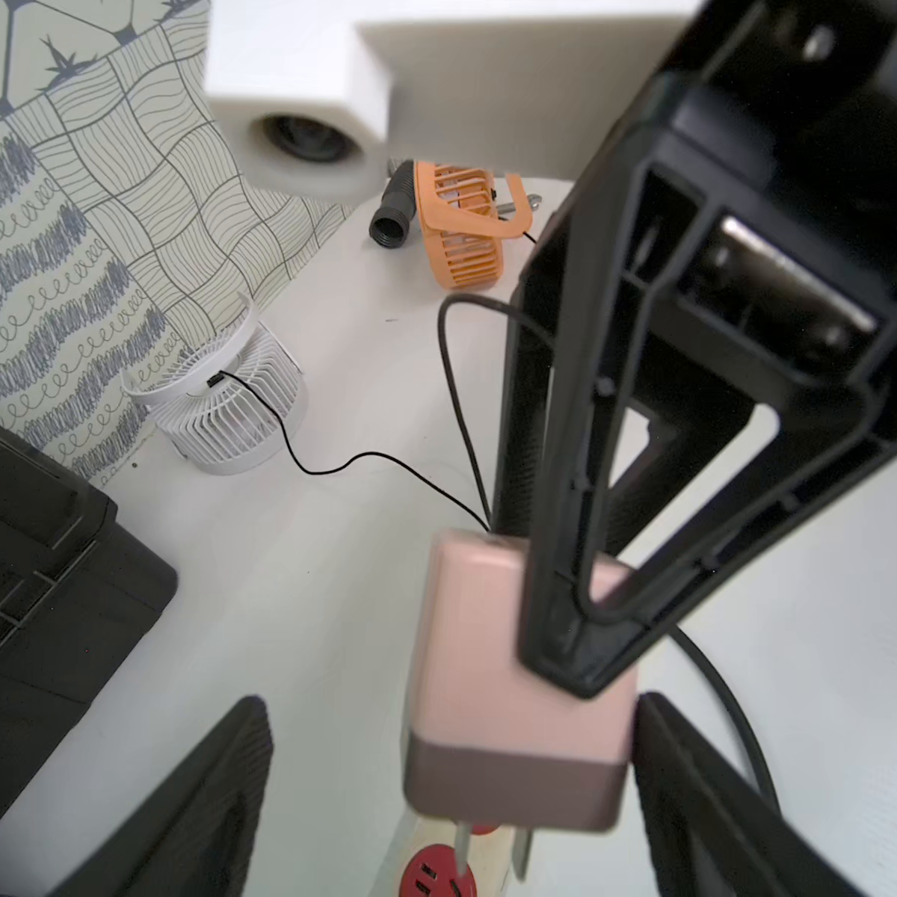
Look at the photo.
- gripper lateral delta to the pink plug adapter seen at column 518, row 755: right: 0.4 inches
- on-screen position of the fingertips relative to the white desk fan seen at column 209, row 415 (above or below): below
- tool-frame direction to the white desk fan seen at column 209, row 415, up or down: down
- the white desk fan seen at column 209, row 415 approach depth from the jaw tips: 12.7 inches
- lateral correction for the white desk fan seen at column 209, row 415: left
